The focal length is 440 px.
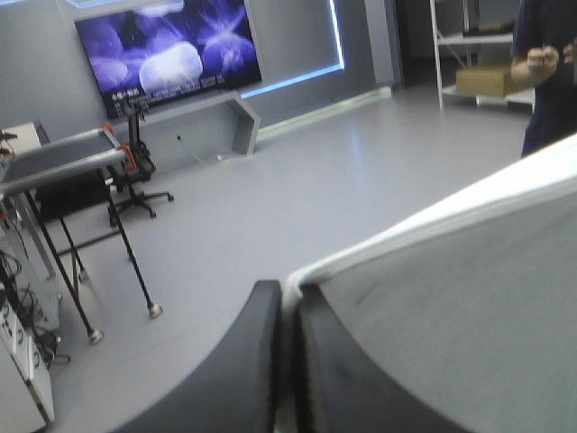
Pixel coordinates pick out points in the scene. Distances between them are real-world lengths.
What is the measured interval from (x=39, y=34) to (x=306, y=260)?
3259mm

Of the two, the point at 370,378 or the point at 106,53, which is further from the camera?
the point at 106,53

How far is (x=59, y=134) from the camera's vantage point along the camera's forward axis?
4.37 metres

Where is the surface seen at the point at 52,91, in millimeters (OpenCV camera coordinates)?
(-2194, -973, 4259)

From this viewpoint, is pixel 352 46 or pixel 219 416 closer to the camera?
pixel 219 416

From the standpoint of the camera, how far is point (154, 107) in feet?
14.82

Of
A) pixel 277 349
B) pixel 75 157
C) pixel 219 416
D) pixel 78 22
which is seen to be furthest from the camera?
pixel 78 22

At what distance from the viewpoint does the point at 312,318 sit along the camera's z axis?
0.09 metres

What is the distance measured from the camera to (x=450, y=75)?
17.242ft

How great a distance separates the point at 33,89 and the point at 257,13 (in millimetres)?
2283

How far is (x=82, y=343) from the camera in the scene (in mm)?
2646

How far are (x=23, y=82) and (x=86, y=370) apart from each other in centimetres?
295.6

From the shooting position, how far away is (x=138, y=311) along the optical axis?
283.0cm

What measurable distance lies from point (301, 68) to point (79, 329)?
11.447 ft

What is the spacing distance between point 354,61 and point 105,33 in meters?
2.72

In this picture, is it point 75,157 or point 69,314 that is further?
point 69,314

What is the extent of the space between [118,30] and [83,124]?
3.218 ft

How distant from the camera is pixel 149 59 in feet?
14.35

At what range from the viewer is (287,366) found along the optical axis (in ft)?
0.34

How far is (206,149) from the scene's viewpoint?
501.9cm

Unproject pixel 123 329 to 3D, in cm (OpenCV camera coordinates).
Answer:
(-96.7, 81.1, 268.6)

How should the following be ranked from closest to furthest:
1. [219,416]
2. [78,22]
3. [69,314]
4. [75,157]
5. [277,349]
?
[219,416] < [277,349] < [75,157] < [69,314] < [78,22]

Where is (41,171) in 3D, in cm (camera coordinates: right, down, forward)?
(-117.9, -10.9, 218.5)
